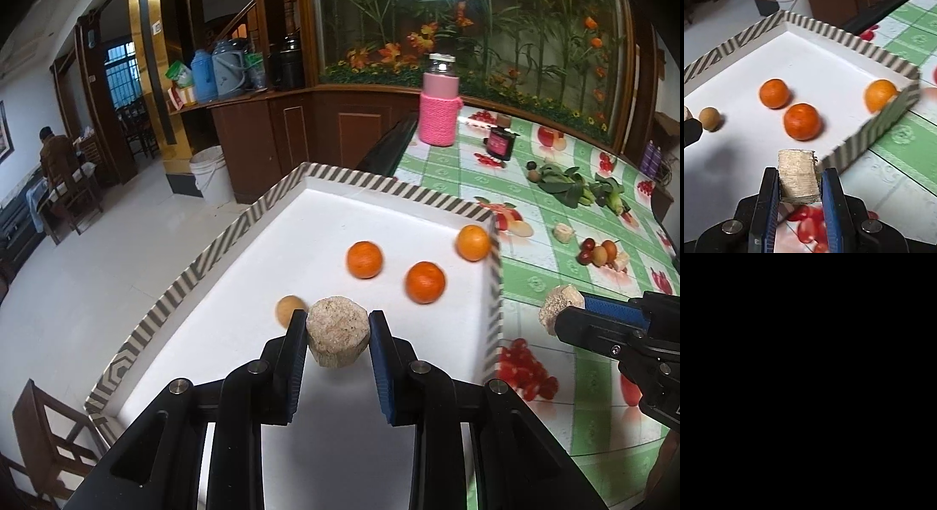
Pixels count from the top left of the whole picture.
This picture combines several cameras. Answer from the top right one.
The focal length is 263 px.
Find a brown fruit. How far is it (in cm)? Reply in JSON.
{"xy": [709, 119], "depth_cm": 26.2}
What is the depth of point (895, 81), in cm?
24.6
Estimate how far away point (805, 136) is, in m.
0.224
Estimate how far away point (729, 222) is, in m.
0.080
